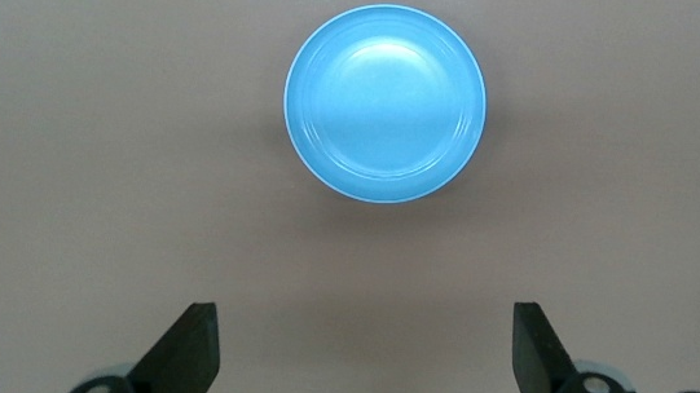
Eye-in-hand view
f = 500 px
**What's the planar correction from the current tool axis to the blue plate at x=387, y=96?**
Left 0.1 in; up 2.4 in.

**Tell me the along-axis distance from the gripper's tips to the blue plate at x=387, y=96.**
~13.8 in.

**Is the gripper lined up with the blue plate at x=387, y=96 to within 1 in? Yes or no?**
No.

